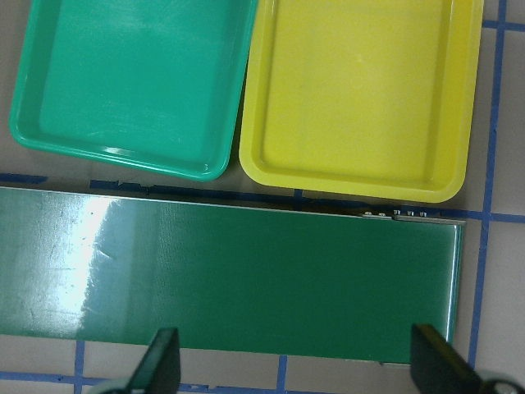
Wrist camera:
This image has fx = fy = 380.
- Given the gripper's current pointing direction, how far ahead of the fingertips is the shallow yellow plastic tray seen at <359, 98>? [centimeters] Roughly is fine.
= 32
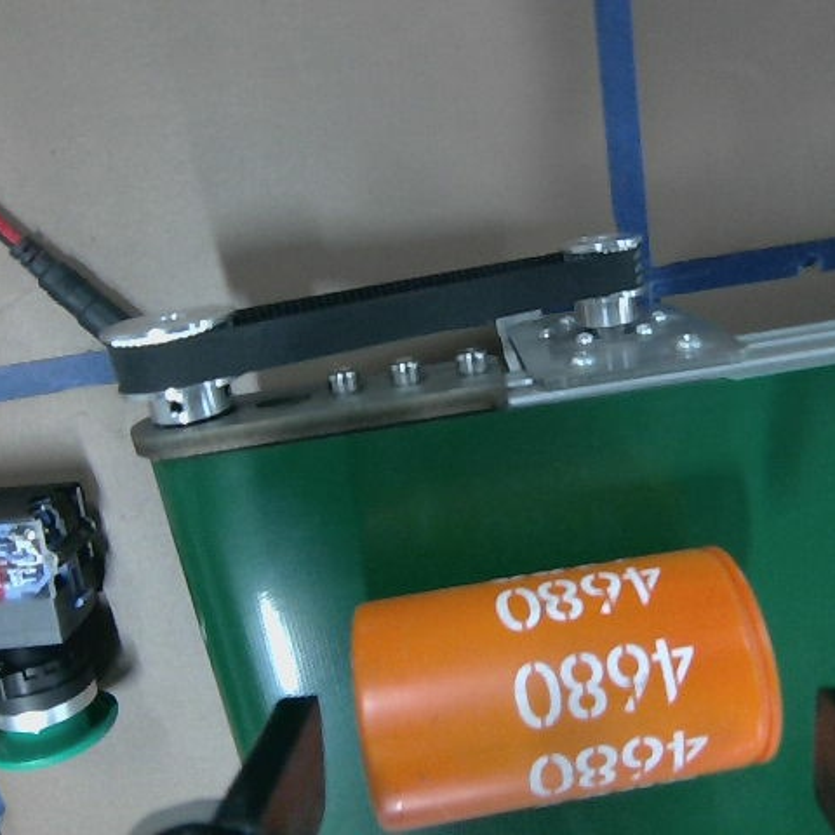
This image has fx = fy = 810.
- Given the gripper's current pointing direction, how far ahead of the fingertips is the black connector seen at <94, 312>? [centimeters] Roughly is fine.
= 7
